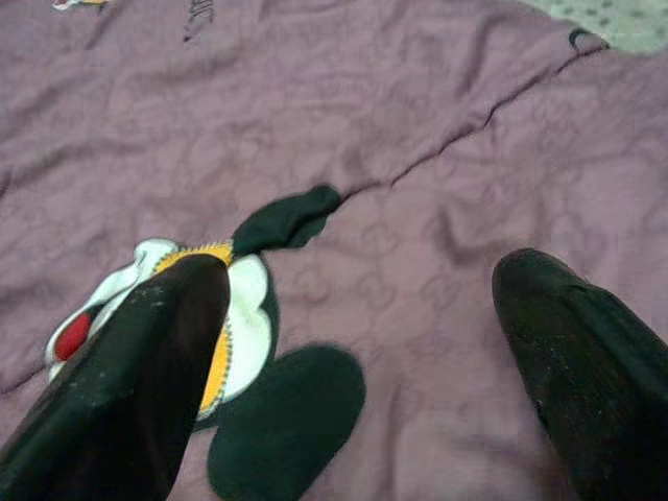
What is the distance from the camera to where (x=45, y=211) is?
230 mm

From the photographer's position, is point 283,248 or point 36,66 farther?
point 36,66

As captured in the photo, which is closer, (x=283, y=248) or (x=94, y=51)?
(x=283, y=248)

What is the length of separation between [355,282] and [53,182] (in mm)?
202

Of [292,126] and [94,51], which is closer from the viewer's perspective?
[292,126]

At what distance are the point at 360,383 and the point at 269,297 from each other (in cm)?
4.8

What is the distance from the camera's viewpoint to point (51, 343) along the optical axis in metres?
0.170

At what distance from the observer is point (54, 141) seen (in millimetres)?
272

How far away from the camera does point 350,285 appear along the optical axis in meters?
0.152

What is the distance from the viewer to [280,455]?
0.128 metres

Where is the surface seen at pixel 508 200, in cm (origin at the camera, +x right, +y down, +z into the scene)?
(6.3, -1.9, 15.6)

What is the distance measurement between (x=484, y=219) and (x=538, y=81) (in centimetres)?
8.3

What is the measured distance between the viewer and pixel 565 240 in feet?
0.460

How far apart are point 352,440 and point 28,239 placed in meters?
0.199

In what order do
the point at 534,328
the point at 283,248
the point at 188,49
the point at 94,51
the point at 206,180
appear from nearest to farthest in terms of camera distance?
the point at 534,328, the point at 283,248, the point at 206,180, the point at 188,49, the point at 94,51

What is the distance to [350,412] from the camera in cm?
13.0

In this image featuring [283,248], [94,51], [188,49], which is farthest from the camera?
[94,51]

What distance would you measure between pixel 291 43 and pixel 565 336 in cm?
25.0

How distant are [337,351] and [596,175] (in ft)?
0.372

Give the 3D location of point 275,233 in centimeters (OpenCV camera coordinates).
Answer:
(-2.6, -0.7, 17.7)

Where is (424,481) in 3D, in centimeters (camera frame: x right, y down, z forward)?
(2.3, 6.1, 11.1)

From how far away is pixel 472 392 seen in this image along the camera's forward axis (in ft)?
0.393

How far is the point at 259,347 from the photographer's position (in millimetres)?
150
